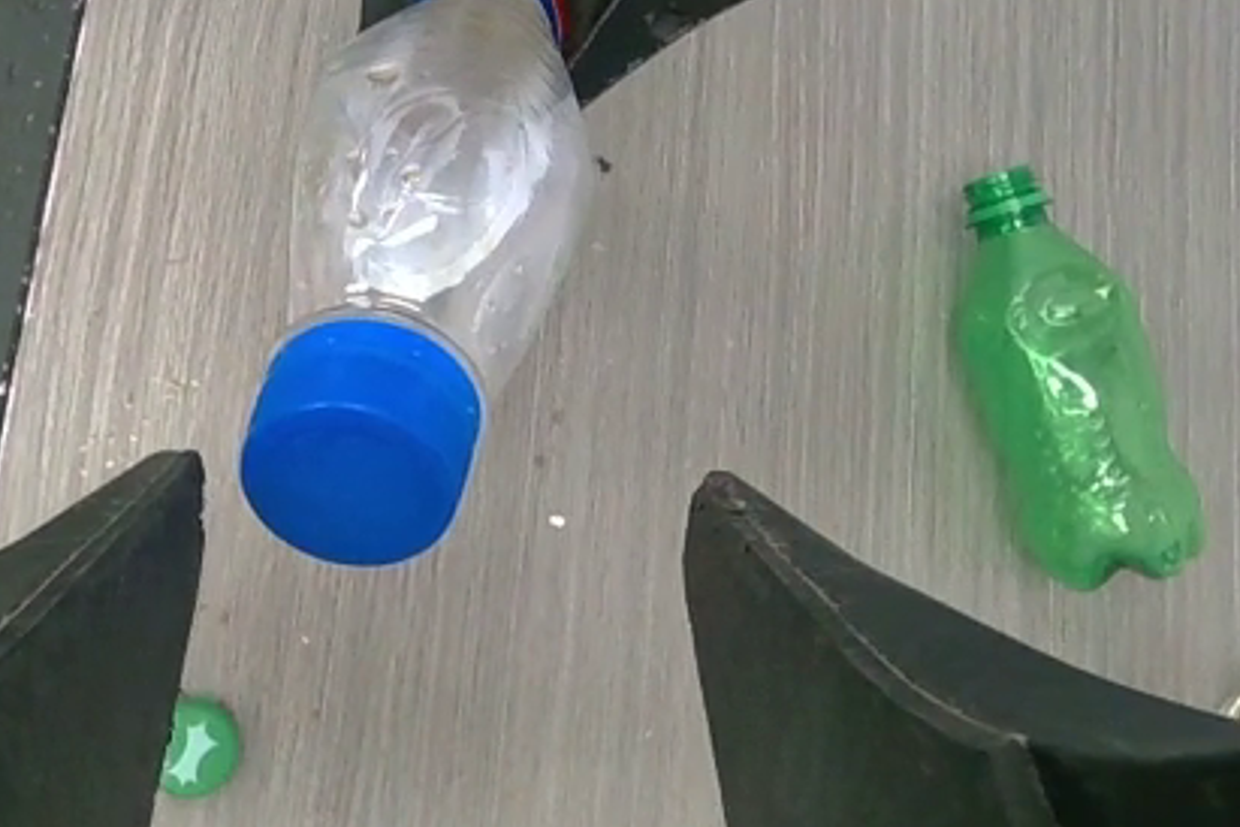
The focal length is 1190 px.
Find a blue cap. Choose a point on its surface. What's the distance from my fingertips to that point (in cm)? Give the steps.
Where the fingertips would meet: at (438, 488), depth ≈ 14.9 cm
Blue cap: at (363, 433), depth ≈ 14.5 cm
Ahead = object depth - fingertip depth = 14.5 - 14.9 = -0.4 cm
Right of the fingertips ≈ -0.9 cm
Down from the fingertips ≈ -0.7 cm
Distance = sqrt(ahead^2 + right^2 + down^2) = sqrt((-0.4)^2 + (-0.9)^2 + (-0.7)^2) = 1.2 cm
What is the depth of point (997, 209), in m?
0.44
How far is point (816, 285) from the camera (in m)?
0.46
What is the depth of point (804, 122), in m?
0.47
